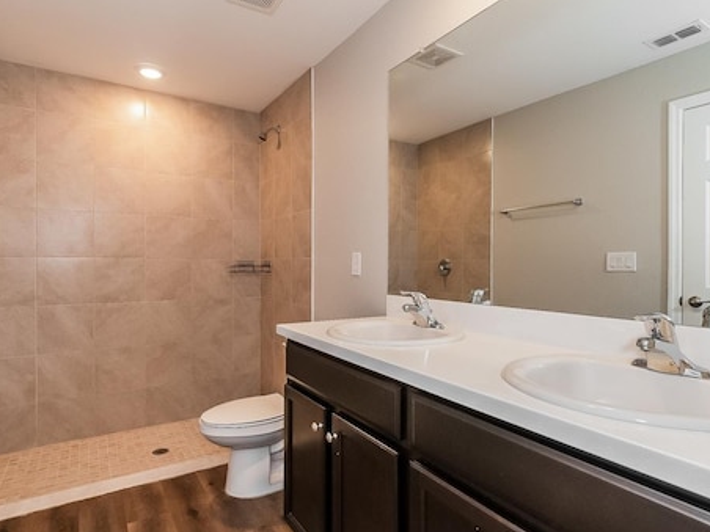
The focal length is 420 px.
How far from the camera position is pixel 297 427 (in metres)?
1.68

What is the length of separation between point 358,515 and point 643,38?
1.56m

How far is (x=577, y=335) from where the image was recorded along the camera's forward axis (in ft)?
4.12

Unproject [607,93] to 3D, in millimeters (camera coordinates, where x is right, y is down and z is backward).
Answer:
(719, -495, -1204)

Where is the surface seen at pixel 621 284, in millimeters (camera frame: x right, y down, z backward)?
(719, 50, -1158)

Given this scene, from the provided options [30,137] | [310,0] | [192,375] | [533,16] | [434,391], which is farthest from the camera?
[192,375]

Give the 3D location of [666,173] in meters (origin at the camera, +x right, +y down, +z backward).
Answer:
(0.78, -0.23, -1.07)

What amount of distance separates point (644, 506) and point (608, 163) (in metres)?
0.90

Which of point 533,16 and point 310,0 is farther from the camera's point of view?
point 310,0

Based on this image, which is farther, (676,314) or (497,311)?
(497,311)

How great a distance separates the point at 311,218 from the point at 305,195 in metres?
0.18

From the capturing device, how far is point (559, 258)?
52.4 inches

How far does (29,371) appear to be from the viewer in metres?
2.53

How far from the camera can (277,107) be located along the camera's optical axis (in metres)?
3.01

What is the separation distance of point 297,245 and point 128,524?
1.67 metres

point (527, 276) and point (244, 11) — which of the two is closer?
point (527, 276)

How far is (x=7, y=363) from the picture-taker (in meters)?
2.47

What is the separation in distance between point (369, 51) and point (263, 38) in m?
0.61

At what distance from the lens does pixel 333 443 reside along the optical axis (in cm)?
142

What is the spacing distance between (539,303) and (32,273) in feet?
9.20

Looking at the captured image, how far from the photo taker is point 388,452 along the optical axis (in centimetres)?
117

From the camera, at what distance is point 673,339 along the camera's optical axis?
99 centimetres

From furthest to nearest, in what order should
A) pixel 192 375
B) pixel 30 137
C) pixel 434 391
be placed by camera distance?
pixel 192 375 → pixel 30 137 → pixel 434 391
